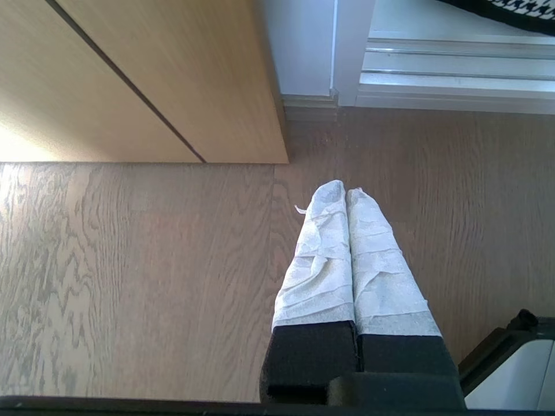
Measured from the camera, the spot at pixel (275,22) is 514 mm away.
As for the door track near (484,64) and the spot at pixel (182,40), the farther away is the door track near (484,64).
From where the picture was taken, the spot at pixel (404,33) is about 707 mm away.
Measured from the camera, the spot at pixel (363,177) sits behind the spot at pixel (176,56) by 343 mm.
